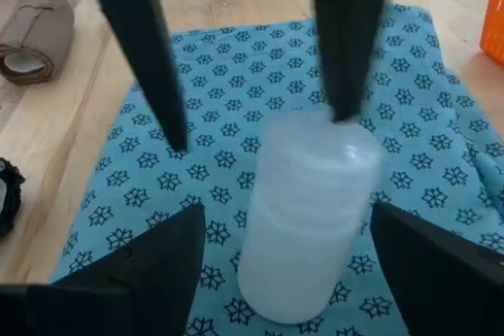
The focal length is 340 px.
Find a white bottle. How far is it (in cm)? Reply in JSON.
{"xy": [318, 168], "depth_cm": 7.7}
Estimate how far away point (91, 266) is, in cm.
6.5
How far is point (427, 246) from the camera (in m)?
0.077
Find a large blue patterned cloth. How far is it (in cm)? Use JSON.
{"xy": [456, 178], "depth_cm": 12.2}
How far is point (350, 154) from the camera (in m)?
0.079
